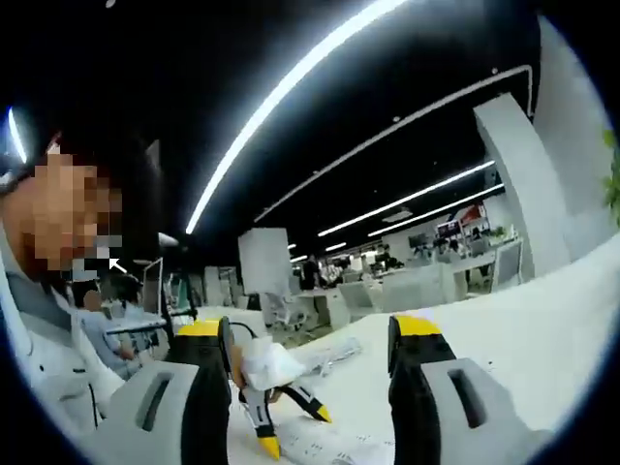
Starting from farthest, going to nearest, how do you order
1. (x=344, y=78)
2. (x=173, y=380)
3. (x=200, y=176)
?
(x=200, y=176), (x=344, y=78), (x=173, y=380)

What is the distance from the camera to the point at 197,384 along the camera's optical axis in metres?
0.051

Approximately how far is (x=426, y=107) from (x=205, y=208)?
4.309 m

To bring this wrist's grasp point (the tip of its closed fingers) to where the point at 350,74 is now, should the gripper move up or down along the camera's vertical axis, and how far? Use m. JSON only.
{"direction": "up", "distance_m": 1.652}

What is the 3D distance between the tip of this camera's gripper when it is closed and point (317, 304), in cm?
358.9

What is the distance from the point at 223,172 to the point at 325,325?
2893mm

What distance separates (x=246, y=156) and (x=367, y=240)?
140.15 inches

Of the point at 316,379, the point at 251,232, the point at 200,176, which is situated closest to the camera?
the point at 316,379

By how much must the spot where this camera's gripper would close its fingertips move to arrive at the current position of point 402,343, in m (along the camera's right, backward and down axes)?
(0.029, 0.055, -0.007)

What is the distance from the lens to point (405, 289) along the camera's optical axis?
1.105 meters

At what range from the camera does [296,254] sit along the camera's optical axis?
5333 millimetres

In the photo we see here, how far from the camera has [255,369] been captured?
0.716 feet

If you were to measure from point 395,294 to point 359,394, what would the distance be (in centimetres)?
93.7

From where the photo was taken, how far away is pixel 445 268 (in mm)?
927

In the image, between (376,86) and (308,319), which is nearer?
(376,86)

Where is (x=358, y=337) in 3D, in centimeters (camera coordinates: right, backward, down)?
(20.2, -73.6, 43.1)

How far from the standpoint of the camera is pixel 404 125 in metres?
2.292

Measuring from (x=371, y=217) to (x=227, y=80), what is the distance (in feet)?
13.182

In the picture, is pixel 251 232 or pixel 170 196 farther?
pixel 251 232

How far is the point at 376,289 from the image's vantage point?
1797mm

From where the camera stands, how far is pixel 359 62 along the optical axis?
1455 mm

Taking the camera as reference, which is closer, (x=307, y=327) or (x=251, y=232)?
(x=307, y=327)

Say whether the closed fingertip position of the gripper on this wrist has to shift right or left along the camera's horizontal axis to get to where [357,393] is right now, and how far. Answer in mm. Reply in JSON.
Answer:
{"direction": "right", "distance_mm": 93}

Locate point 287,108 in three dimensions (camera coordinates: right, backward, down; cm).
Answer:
(-24.9, -202.7, -139.2)

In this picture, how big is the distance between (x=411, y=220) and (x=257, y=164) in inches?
146.90

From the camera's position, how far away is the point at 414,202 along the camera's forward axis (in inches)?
172.91

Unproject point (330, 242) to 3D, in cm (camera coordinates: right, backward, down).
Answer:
(54.9, -518.9, 28.5)
